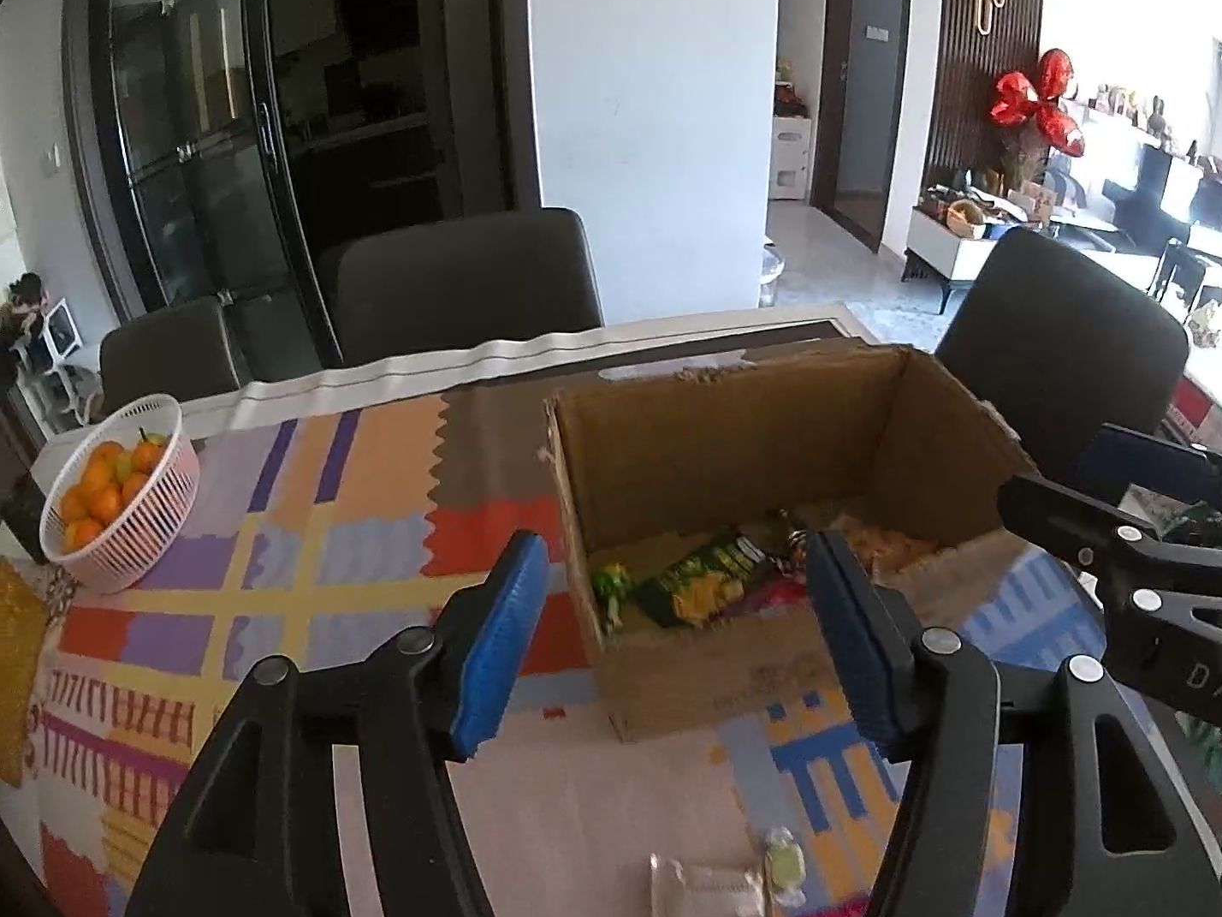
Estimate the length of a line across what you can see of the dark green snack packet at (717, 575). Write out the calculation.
Actual size ≈ 8.4 cm
Edges: (649, 616), (760, 550)
Size in pixels = √((760 − 649)² + (616 − 550)²) = 129 px
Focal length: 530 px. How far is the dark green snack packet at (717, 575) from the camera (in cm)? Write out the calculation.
Depth = focal length × actual size ÷ size in pixels = 530 × 8.4 ÷ 129 = 34.5 cm
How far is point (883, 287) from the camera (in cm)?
241.9
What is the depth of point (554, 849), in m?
0.207
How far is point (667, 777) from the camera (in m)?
0.246
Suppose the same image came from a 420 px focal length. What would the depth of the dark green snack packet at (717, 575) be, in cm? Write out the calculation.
Depth = focal length × actual size ÷ size in pixels = 420 × 8.4 ÷ 129 = 27.3 cm
